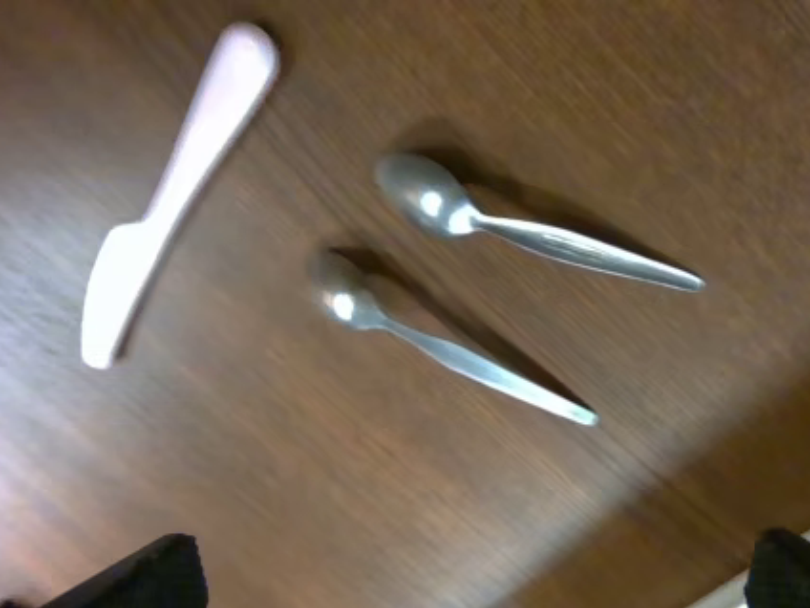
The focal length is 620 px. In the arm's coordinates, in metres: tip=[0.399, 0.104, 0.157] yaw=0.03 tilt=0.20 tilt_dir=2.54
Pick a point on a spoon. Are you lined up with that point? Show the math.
Spoon: pixel (417, 182)
Where the gripper would land: (548, 296)
Offset right in the image: about -0.052 m
Offset up in the image: about 0.045 m
Image right, in the arm's axes = (cos(yaw), sin(yaw)) = (cos(0.03), sin(0.03)) = (1.000, 0.030)
Image up, in the arm's axes = (-sin(yaw), cos(yaw)) = (-0.030, 1.000)
Move = offset right * image right + offset up * image up = -0.052 * (1.000, 0.030) + 0.045 * (-0.030, 1.000) = (-0.053, 0.043) m
New position = tip + move = (0.399, 0.104) + (-0.053, 0.043) = (0.346, 0.147) m
Length of the move = sqrt((-0.053)^2 + 0.043^2) = 0.068 m
Lined up (within 0.02 m)? 0.068 >= 0.02, so no
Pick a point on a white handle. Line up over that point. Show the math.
White handle: pixel (243, 64)
Where the gripper would land: (548, 296)
Offset right in the image: about -0.118 m
Offset up in the image: about 0.087 m
Image right, in the arm's axes = (cos(yaw), sin(yaw)) = (cos(0.03), sin(0.03)) = (1.000, 0.030)
Image up, in the arm's axes = (-sin(yaw), cos(yaw)) = (-0.030, 1.000)
Move = offset right * image right + offset up * image up = -0.118 * (1.000, 0.030) + 0.087 * (-0.030, 1.000) = (-0.121, 0.083) m
New position = tip + move = (0.399, 0.104) + (-0.121, 0.083) = (0.278, 0.187) m
Length of the move = sqrt((-0.121)^2 + 0.083^2) = 0.147 m
Lined up to begin with (within 0.02 m)? 0.147 >= 0.02, so no
